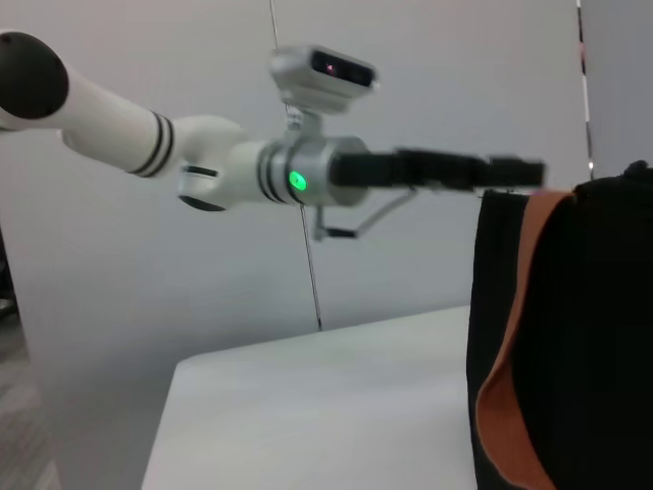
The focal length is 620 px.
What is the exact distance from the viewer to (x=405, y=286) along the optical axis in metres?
0.891

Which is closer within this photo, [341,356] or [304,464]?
[304,464]

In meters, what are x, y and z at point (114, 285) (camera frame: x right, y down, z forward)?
(-0.297, 0.053, 0.844)

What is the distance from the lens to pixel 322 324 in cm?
88.8

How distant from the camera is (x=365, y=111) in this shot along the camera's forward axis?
844mm

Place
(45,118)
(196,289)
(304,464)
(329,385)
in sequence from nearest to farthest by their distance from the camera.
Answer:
(45,118)
(304,464)
(329,385)
(196,289)

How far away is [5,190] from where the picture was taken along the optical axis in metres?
0.807

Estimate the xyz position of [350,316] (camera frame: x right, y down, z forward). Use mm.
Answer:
(24, 102, 889)

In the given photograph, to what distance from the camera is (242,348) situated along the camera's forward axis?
0.864 metres

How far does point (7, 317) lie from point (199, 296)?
10.324 feet

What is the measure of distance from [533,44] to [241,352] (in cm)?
58.4

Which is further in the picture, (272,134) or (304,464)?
(272,134)

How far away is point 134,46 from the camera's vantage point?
0.793 metres

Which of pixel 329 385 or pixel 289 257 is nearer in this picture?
pixel 329 385

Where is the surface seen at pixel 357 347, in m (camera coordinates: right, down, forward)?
(0.032, 0.133, 0.813)

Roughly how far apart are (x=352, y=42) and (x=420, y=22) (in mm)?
96

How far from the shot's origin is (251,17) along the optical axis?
80.5 centimetres

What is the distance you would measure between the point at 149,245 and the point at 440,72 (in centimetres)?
46.1

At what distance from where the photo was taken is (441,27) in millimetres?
839

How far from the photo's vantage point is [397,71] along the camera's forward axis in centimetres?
84.1

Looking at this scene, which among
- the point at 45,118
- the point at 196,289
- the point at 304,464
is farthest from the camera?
the point at 196,289

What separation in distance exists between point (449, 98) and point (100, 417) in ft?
2.156

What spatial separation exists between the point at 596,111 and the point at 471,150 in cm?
17.7
